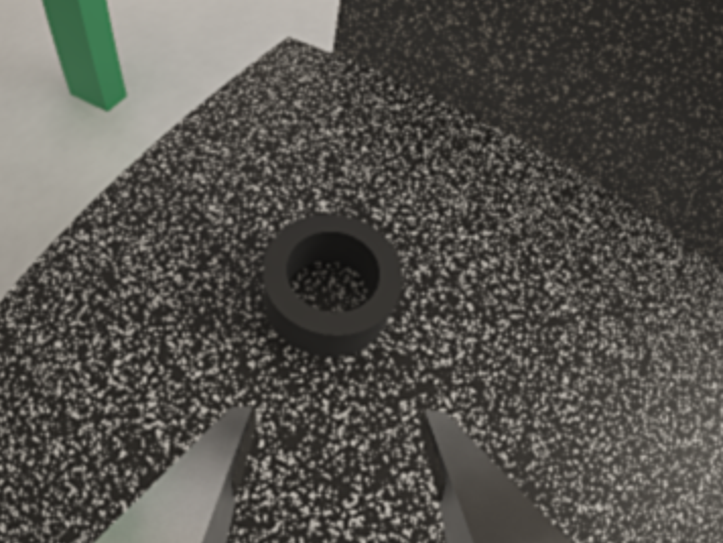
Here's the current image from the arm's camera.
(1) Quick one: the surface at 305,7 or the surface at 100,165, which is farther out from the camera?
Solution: The surface at 305,7.
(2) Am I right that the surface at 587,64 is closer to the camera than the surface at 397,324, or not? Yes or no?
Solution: No.
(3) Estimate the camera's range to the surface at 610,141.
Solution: Approximately 689mm.
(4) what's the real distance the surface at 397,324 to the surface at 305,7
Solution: Approximately 2489mm.
